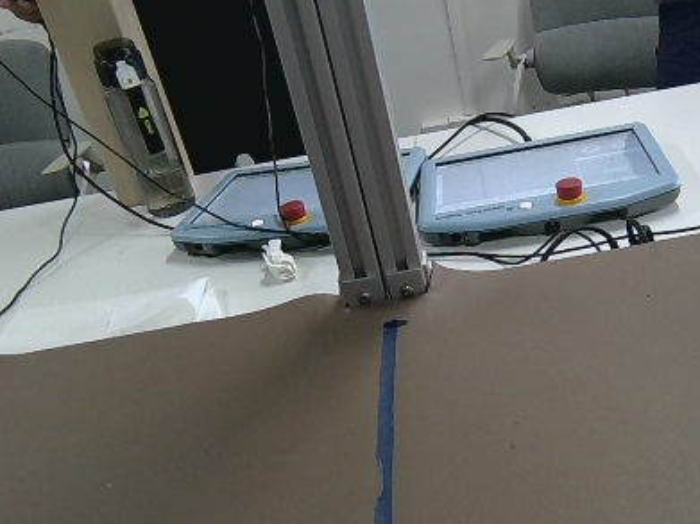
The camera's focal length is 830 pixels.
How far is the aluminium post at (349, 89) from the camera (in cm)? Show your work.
Actual size ≈ 5.9 cm
Edge pixels: (295, 103), (382, 82)
Size in the image = √((382 − 295)² + (103 − 82)²) = 89 px
Distance from the camera = focal length × actual size ÷ size in the image = 830 × 5.9 ÷ 89 = 55.0 cm
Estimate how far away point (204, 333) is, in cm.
64.4
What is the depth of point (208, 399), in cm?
56.4
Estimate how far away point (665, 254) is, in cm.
63.3
